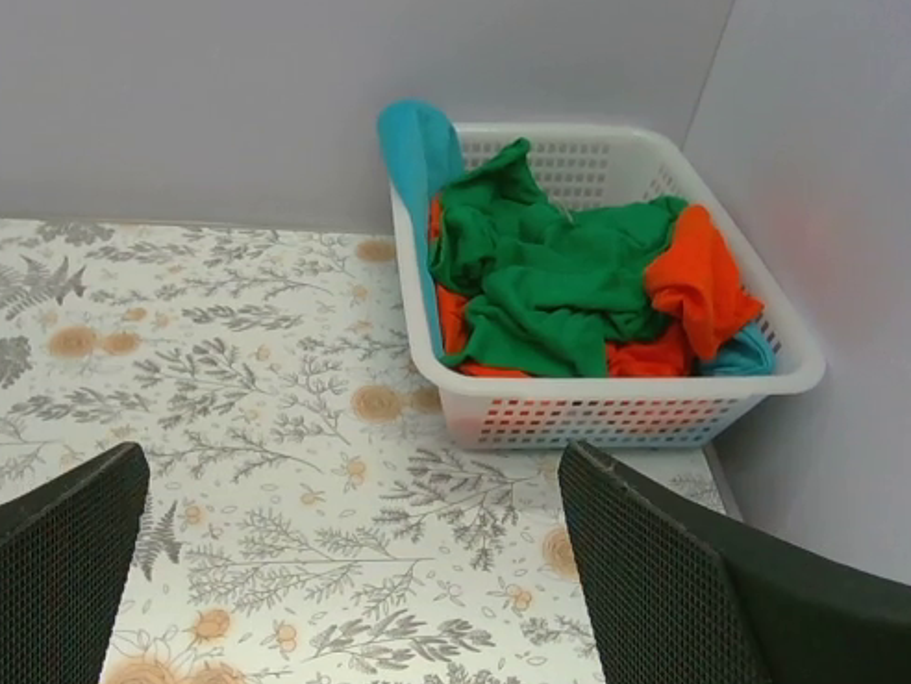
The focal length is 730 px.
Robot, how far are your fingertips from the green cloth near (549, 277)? My estimate: 412 millimetres.
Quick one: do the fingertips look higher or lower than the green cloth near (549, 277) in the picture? The fingertips are lower in the picture.
